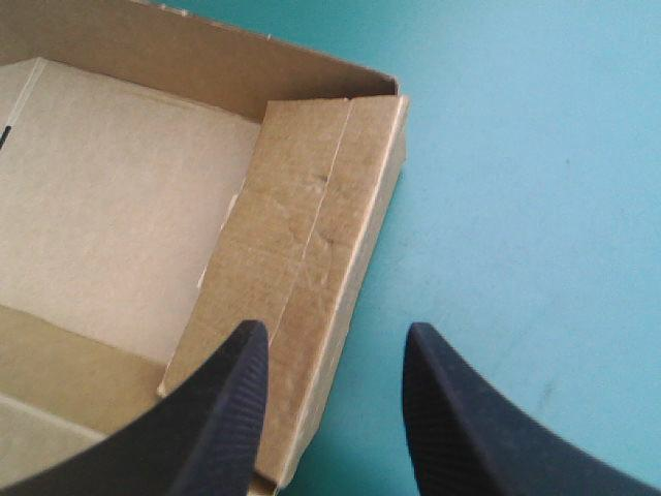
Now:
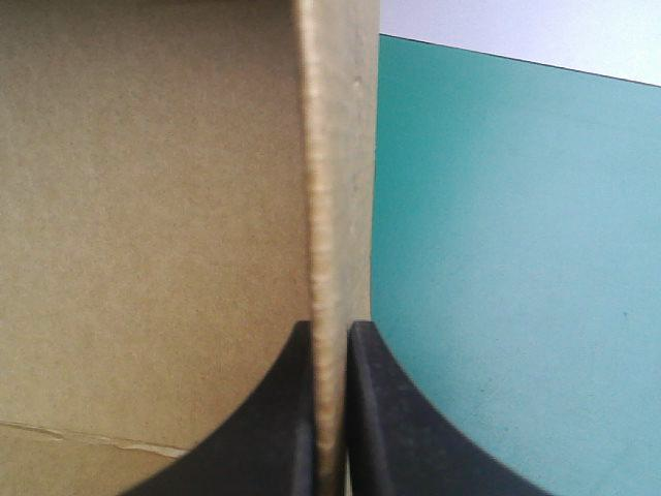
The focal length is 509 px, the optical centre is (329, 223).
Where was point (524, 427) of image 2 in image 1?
[446, 281]
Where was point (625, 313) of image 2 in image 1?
[565, 157]
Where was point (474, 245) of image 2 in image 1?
[405, 79]
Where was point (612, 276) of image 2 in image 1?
[557, 115]
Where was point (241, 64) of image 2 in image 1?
out of view
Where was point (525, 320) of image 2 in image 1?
[456, 167]
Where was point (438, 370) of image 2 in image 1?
hidden
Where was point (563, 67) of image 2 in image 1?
out of view
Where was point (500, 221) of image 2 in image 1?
[437, 50]
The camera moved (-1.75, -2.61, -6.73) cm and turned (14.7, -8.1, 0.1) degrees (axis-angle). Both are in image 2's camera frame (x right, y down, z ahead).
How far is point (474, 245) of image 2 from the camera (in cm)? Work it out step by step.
In image 1: (405, 79)
Lens distortion: small
Without the rotation = (405, 79) rotated by (-14.7, 8.1, -0.1) degrees = (476, 211)
Parallax in y = 211 − 245 = -34 px
Pixels from centre = 211 − 223 = -12 px
Depth = (focal length × move down − pixels from centre × move ahead) / parallax = (509 × (-2.61) − (-12) × (-6.73)) / (-34) = (-1328.49 − 80.76) / (-34) = -1409.25 / (-34) = 41.4 cm
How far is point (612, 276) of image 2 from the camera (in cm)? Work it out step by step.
In image 1: (557, 115)
Lens distortion: small
Without the rotation = (557, 115) rotated by (-14.7, 8.1, -0.1) degrees = (644, 244)
Parallax in x = 644 − 612 = 32 px
Pixels from centre = 644 − 329 = 315 px
Depth = (focal length × move right − pixels from centre × move ahead) / parallax = (509 × (-1.75) − 315 × (-6.73)) / 32 = (-890.75 − (-2119.95)) / 32 = 1229.2 / 32 = 38.4 cm
